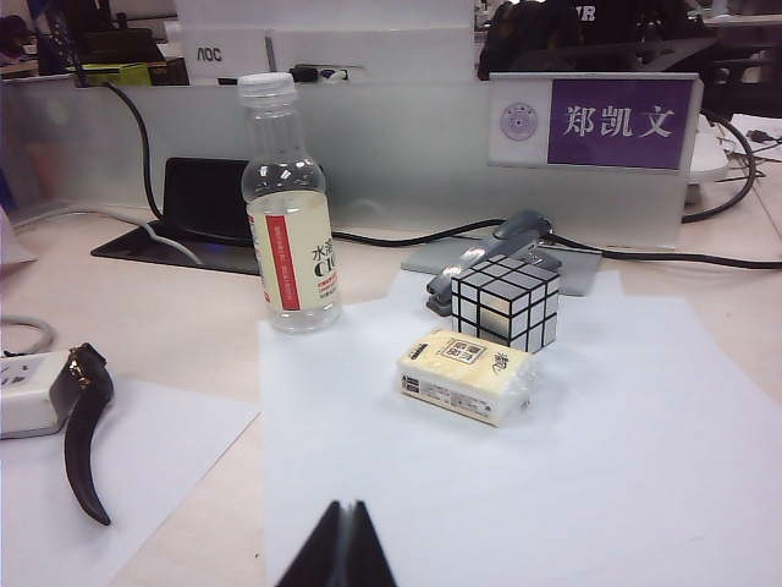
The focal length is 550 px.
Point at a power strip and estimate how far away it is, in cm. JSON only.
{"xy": [23, 389], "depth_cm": 36.5}
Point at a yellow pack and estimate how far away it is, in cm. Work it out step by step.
Location: (467, 374)
Endpoints: (404, 354), (529, 396)
Size in pixels = sqrt((529 - 404)^2 + (396 - 354)^2) = 132 px
Real size: about 8.6 cm
Distance = focal length * real size / size in pixels = 550 * 8.6 / 132 = 35.8 cm
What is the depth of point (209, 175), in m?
0.686
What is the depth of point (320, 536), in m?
0.287
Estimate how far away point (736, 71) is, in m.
2.881
